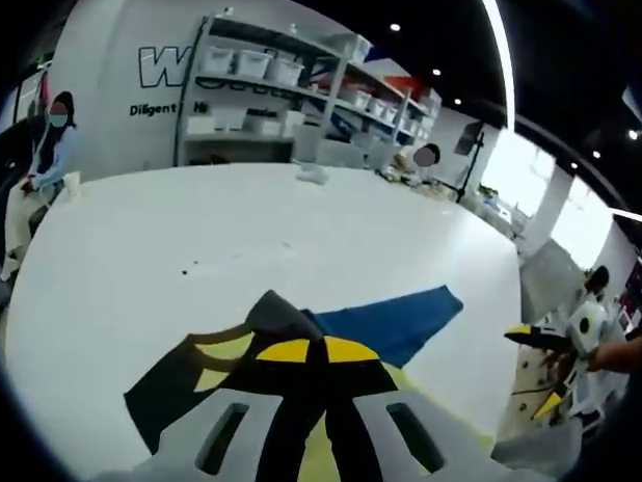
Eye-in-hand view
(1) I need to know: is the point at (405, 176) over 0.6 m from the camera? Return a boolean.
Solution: True
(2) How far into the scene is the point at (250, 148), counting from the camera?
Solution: 2.36 m
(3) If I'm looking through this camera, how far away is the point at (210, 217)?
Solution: 0.49 m
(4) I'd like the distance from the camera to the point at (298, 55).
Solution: 2.07 m
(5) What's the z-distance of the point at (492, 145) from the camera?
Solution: 3.87 m
